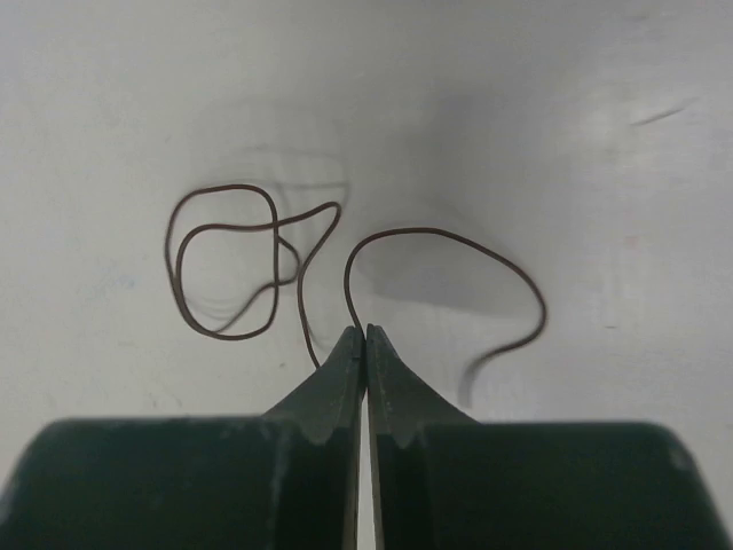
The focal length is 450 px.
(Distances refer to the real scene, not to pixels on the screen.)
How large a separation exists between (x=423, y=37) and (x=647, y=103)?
0.073 m

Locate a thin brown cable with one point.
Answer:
(436, 230)

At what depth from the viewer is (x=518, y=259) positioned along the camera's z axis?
0.533 feet

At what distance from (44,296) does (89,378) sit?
51mm

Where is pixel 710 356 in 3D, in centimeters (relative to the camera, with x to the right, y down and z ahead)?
(12.3, 2.8, 15.8)

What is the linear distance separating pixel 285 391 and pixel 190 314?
58mm

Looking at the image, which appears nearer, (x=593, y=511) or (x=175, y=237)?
(x=593, y=511)

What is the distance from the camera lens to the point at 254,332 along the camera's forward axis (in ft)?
0.669

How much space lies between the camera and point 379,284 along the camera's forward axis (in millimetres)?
179

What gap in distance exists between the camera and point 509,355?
0.176 m

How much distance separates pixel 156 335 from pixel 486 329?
15.8 centimetres

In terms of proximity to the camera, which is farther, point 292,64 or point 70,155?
point 70,155

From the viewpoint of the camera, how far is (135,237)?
7.94 inches

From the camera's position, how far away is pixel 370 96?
0.509 feet

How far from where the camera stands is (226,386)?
0.221 meters

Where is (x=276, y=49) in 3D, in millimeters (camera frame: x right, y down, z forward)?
(-32, -81, 157)

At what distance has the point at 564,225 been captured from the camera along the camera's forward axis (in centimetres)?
15.4
